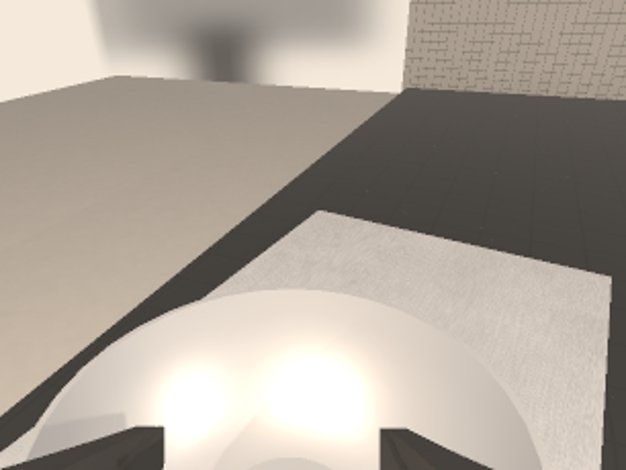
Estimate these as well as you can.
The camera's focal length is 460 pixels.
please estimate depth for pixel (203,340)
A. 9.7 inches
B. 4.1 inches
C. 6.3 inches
A. 9.7 inches
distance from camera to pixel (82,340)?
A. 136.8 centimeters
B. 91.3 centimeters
A. 136.8 centimeters
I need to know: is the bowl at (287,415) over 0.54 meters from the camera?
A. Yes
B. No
B. No
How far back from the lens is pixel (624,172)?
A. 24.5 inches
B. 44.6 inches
A. 24.5 inches
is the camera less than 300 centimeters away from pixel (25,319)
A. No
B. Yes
B. Yes
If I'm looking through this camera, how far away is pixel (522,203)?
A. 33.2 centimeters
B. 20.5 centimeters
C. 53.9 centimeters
C. 53.9 centimeters
